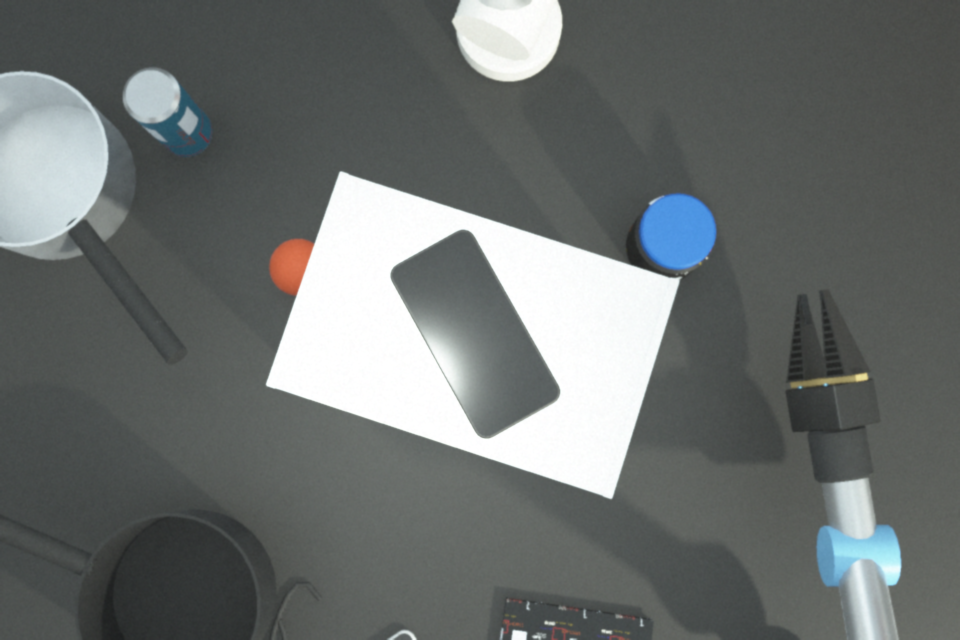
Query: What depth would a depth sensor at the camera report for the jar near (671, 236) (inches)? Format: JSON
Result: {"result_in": 41.8}
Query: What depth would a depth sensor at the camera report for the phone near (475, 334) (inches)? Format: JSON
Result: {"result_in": 32.9}
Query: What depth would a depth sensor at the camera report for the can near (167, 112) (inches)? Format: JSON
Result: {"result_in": 40.9}
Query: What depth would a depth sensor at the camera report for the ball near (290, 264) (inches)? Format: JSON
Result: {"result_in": 43.3}
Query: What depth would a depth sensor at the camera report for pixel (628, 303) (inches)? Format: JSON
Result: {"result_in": 33.3}
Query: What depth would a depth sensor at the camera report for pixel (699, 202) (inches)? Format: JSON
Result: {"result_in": 41.9}
